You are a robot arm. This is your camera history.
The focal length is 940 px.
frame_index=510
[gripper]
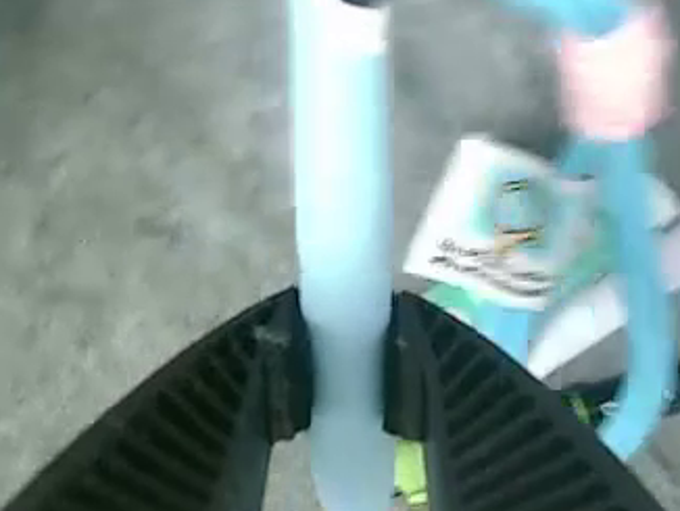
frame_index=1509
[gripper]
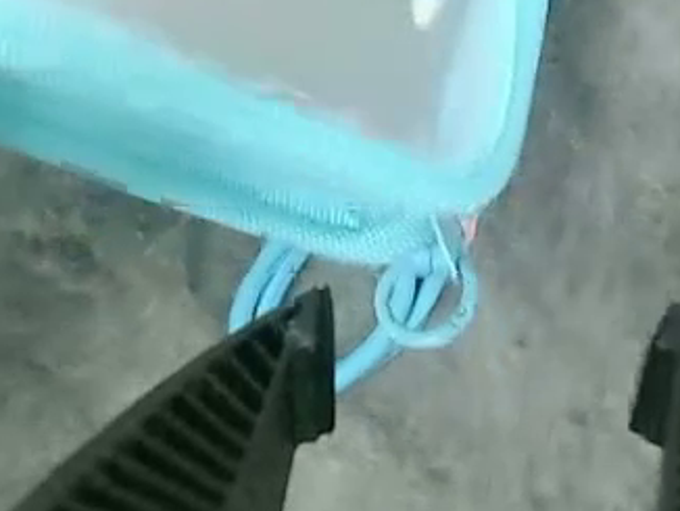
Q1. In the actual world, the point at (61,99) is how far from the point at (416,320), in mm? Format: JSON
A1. {"result_mm": 111}

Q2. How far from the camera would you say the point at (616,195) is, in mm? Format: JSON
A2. {"result_mm": 259}

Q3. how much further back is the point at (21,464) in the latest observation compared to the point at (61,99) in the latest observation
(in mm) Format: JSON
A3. {"result_mm": 60}

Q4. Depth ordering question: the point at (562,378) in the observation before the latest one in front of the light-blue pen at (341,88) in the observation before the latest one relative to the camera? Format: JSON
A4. {"result": false}

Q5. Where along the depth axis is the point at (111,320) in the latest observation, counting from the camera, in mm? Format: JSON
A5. {"result_mm": 259}

